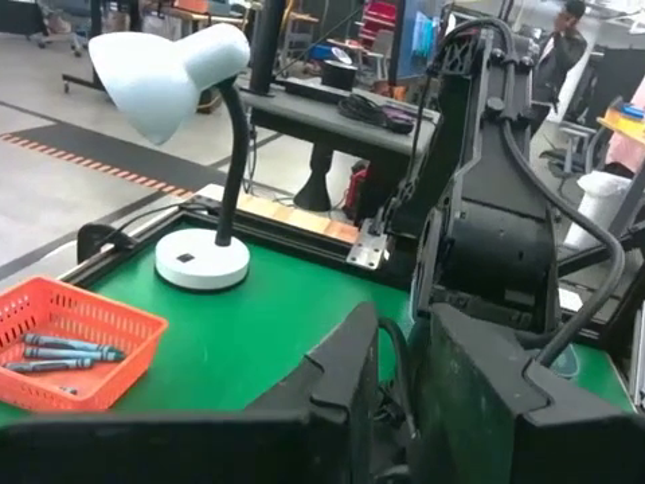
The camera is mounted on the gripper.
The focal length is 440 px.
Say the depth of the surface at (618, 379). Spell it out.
Fifty-eight centimetres
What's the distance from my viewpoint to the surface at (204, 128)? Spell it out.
Three hundred eighty-eight centimetres
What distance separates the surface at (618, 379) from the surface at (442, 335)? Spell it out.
Sixty-seven centimetres
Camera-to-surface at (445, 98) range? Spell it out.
Forty-four centimetres
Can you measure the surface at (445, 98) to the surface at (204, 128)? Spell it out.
Three hundred seventy-two centimetres
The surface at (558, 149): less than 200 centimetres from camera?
No
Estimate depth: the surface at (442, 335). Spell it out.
Nine centimetres
